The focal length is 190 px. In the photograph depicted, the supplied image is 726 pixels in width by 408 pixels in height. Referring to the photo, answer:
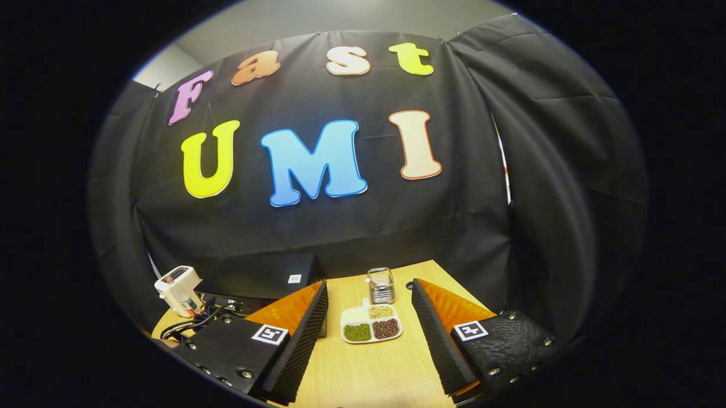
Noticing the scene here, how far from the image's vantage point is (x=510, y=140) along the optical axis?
57.8 centimetres

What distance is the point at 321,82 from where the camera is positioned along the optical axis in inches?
22.98

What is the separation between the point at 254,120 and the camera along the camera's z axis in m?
0.559

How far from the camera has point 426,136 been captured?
660 millimetres

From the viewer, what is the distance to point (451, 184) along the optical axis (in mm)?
699

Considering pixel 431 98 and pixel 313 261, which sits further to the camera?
pixel 431 98

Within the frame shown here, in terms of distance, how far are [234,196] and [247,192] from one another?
0.191ft

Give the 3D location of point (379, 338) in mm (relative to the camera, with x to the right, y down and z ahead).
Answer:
(40, 371, 348)

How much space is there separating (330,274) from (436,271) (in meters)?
0.412

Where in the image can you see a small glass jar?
(380,285)

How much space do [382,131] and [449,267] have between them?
70.6cm

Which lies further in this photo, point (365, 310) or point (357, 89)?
point (357, 89)

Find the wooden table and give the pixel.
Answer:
(376, 372)

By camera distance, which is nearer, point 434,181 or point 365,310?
point 365,310

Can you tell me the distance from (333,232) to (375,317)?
14.24 inches

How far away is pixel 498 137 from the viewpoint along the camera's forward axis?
0.640 m

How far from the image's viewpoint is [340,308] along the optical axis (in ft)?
1.646

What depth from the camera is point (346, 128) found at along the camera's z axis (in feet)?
2.030

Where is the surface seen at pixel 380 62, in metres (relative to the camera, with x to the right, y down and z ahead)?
(0.073, -0.710, 0.606)
